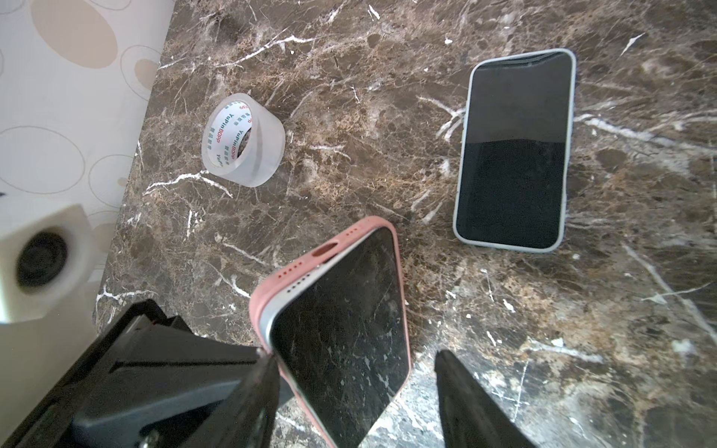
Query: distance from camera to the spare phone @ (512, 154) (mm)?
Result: 198 mm, roughly.
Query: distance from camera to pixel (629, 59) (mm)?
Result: 185 mm, roughly.
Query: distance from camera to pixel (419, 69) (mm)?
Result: 256 mm, roughly.
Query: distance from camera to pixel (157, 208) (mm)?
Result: 423 mm, roughly.
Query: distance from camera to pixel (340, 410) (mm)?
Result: 133 mm, roughly.
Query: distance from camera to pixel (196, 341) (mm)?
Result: 124 mm, roughly.
